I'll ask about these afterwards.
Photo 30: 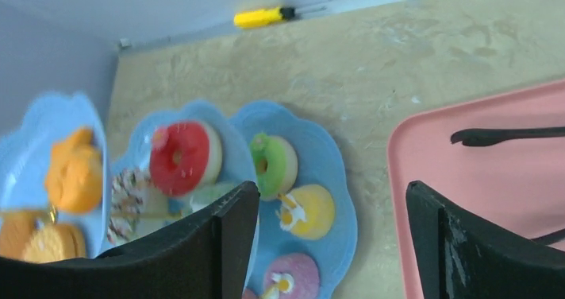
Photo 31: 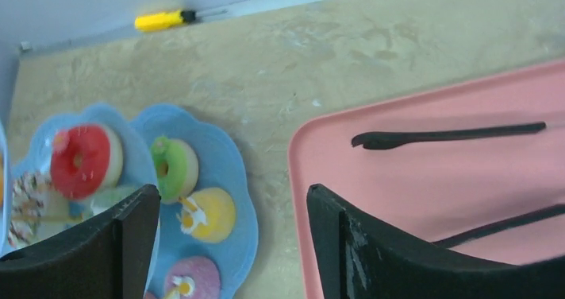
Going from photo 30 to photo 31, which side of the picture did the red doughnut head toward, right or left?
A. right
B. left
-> B
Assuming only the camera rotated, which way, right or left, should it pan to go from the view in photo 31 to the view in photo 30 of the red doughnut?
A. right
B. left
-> B
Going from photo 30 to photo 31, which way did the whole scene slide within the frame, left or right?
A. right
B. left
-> B
